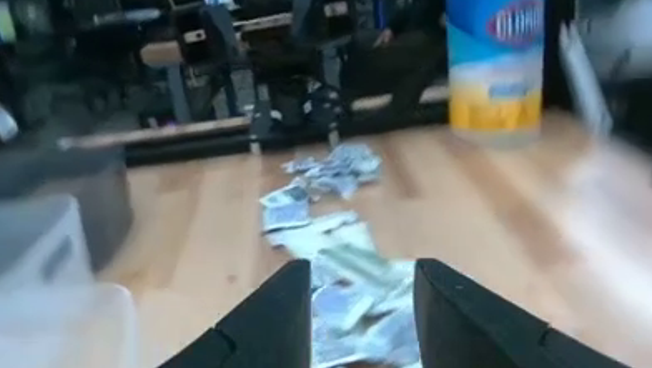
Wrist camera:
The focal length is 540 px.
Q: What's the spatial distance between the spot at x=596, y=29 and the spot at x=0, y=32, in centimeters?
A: Close to 454.5 centimeters.
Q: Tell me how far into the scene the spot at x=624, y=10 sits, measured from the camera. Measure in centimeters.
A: 74.3 centimeters from the camera.
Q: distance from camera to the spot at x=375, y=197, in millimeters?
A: Roughly 554 millimeters.
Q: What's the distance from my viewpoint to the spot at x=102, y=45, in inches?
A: Roughly 163.2 inches from the viewpoint.
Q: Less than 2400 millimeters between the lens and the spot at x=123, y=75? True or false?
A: false
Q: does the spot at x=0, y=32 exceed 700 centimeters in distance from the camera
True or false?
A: false
